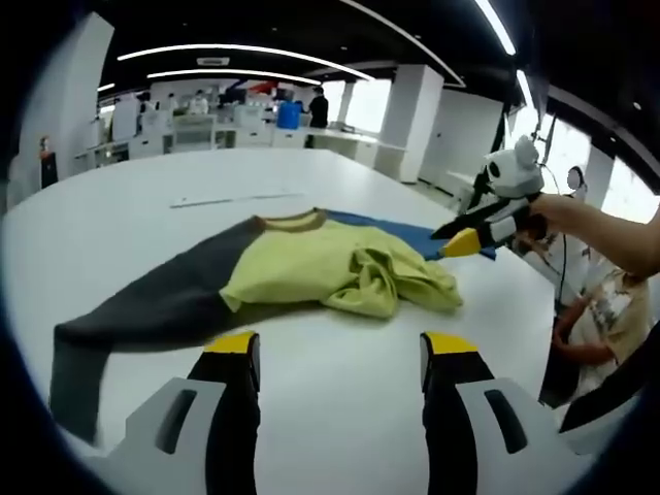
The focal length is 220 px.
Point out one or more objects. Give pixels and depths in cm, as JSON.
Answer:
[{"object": "white table", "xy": [341, 413], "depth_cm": 13.1}, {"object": "long-sleeved shirt", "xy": [309, 269], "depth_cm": 21.8}]

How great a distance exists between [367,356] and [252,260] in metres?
0.17

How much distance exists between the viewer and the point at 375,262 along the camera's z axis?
251 mm

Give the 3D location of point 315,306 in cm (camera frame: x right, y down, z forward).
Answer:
(-2.5, 6.5, 21.9)

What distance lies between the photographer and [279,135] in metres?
2.18

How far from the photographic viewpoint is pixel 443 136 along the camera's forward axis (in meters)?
4.15

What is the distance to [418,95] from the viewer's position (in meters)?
3.37

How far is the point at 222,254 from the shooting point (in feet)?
0.83

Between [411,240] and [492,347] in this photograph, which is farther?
[411,240]

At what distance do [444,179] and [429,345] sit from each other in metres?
5.12

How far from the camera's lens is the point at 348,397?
14.3 cm

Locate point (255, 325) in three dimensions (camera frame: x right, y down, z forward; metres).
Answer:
(-0.078, 0.076, 0.183)

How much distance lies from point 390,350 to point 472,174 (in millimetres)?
4843

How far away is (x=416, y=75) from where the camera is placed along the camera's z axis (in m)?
3.23

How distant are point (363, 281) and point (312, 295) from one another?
5.7cm

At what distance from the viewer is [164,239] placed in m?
0.25

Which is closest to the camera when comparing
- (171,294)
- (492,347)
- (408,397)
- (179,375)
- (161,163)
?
(179,375)

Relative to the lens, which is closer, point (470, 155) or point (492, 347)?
point (492, 347)
